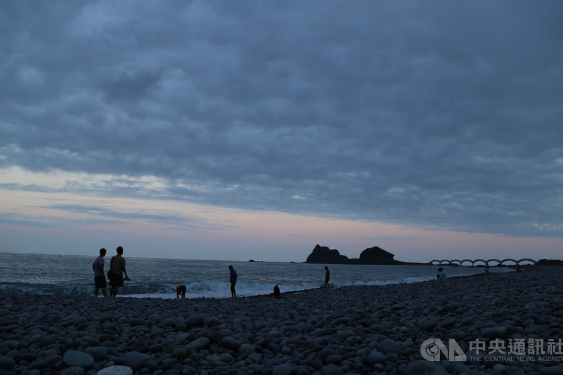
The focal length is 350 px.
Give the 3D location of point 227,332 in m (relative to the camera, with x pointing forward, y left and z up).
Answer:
(6.67, 1.02, -2.75)

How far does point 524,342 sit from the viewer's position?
5802 millimetres

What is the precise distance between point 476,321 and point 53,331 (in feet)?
26.2

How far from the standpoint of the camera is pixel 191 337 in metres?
6.41

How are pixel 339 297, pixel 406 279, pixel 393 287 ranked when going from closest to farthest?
pixel 339 297
pixel 393 287
pixel 406 279

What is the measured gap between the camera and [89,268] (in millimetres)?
52826

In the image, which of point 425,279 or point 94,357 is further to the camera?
point 425,279

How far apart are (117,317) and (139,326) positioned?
33.8 inches

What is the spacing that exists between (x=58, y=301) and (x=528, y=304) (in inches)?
518

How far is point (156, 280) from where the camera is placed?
121 ft

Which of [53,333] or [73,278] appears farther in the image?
[73,278]

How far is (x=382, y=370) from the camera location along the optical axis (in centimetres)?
509

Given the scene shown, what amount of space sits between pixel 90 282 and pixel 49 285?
6.66 metres

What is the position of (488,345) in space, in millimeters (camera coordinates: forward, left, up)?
(5884, -3432, -2630)

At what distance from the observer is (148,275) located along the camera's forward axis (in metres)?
43.3

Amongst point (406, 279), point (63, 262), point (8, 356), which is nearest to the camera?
point (8, 356)

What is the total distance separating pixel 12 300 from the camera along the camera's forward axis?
11.1 metres

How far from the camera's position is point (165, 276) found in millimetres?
42318

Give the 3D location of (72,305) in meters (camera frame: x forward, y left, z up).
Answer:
(9.78, 5.80, -3.31)

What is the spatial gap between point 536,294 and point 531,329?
4.51 meters

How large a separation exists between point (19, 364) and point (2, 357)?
14.4 inches

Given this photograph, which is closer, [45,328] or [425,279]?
[45,328]

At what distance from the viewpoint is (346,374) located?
195 inches
